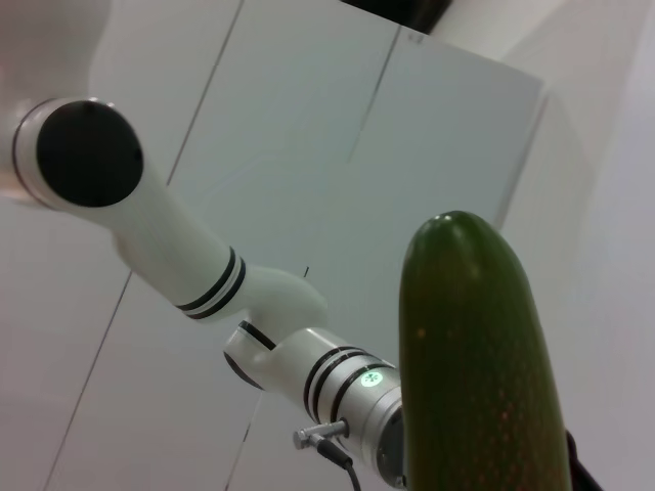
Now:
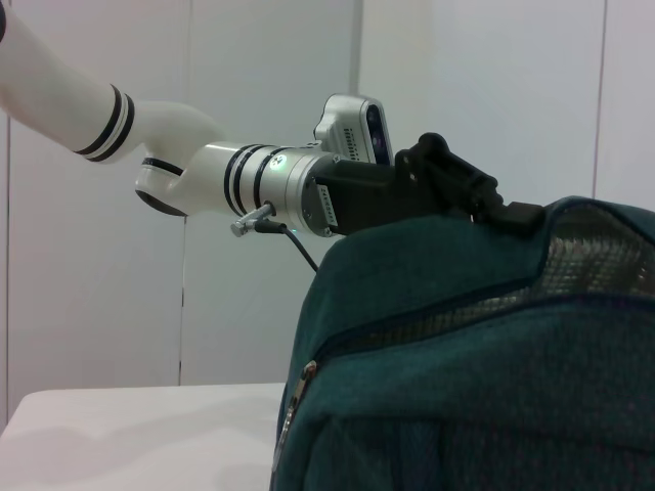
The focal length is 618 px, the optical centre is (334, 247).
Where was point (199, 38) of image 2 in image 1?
[342, 200]
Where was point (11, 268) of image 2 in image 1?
[95, 362]
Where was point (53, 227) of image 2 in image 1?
[147, 335]
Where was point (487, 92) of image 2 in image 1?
[626, 349]
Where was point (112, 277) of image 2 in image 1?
[181, 401]
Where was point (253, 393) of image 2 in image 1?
out of view
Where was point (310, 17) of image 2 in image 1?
[453, 208]
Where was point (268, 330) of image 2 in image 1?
out of view
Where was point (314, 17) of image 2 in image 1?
[457, 209]
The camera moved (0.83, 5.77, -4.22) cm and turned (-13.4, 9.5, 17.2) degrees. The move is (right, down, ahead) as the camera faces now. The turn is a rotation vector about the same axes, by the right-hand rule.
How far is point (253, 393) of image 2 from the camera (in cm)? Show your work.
Same point in image 1: out of view, so can't triangulate
Depth by eye ≈ 63.7 cm
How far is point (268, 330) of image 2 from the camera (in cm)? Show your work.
Same point in image 1: out of view, so can't triangulate
Depth by eye ≈ 119.0 cm
